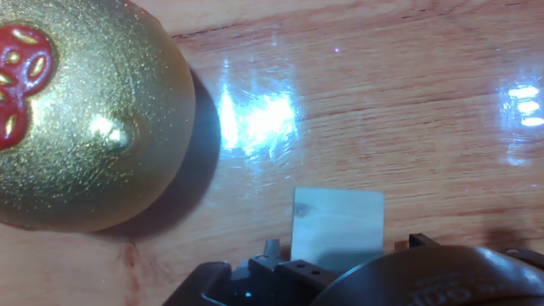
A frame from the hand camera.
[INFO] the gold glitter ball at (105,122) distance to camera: 159 mm
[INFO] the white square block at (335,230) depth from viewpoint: 214 mm
